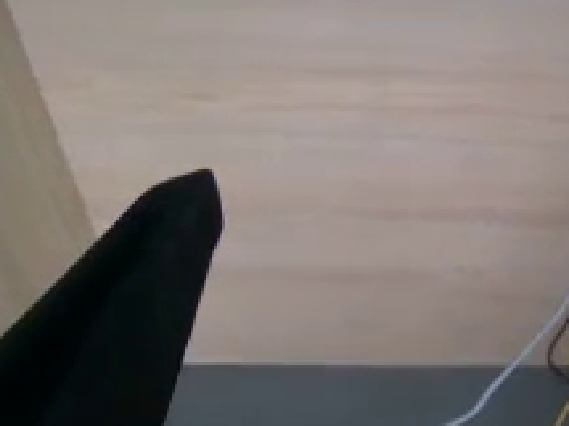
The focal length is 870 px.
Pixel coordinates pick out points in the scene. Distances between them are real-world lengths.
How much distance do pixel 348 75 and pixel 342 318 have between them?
1.270 feet

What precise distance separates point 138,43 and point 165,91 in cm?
5.7

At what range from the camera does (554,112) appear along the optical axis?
0.865 m

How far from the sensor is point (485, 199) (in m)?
0.967

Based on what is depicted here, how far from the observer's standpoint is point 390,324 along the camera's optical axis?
1.146 metres

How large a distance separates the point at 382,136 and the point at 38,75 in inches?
13.26

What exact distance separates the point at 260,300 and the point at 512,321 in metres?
0.325

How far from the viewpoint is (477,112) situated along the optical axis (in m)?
0.882

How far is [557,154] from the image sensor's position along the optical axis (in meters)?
0.903

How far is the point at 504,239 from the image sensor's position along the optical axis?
3.305 ft

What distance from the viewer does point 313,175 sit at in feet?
3.211

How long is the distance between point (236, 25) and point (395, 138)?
0.654ft

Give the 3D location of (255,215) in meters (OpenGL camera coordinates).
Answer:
(-0.030, -0.006, -1.034)

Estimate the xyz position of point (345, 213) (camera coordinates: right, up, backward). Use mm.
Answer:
(71, -3, -1013)

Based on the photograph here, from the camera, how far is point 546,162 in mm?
914

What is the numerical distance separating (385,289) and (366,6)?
403 mm

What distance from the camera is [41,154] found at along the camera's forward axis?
93.5 cm

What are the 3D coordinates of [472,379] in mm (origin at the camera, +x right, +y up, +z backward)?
(254, -231, -1165)
